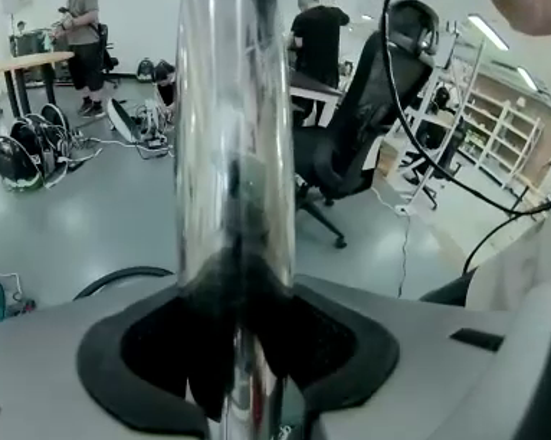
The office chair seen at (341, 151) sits 0.9 m from the camera.
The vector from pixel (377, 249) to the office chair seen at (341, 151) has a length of 0.9 m.
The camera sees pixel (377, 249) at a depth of 1.5 m.
